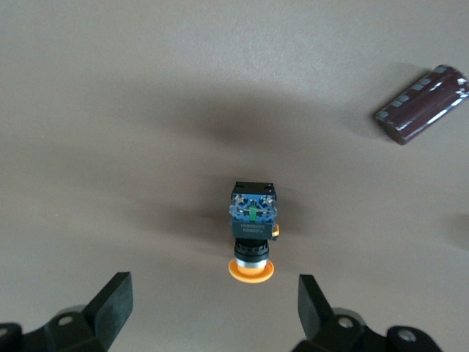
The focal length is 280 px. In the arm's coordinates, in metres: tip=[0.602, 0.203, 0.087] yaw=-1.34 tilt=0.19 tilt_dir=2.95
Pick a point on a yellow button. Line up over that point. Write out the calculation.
Yellow button: pixel (253, 228)
Spot straight below the gripper: (228, 229)
Gap right in the picture ≈ 0.019 m
Gap up in the picture ≈ 0.002 m
Picture right, in the arm's axes = (cos(yaw), sin(yaw)) = (cos(-1.34), sin(-1.34)) = (0.229, -0.973)
Picture up, in the arm's axes = (-sin(yaw), cos(yaw)) = (0.973, 0.229)
Move = gap right * picture right + gap up * picture up = 0.019 * (0.229, -0.973) + 0.002 * (0.973, 0.229) = (0.006, -0.018) m
New position = tip + move = (0.602, 0.203) + (0.006, -0.018) = (0.608, 0.185) m
Distance to move = sqrt(0.006^2 + (-0.018)^2) = 0.019 m
Lined up before moving (within 0.02 m)? 0.019 < 0.02, so yes
